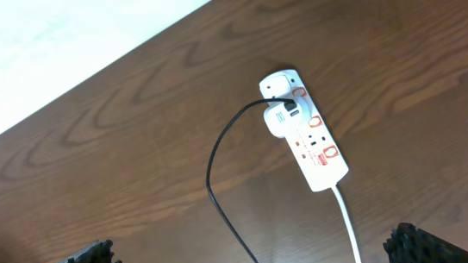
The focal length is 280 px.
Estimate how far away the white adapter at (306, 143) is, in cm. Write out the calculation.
Actual size ≈ 20.7 cm
Opposite edges: (269, 75), (330, 187)
Size in the image = sqrt((330 - 269)^2 + (187 - 75)^2) = 128 px
Distance = focal length * actual size / size in the image = 280 * 20.7 / 128 = 45.3 cm
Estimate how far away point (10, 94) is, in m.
0.56
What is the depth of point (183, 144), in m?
0.53
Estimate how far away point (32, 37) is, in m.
0.46
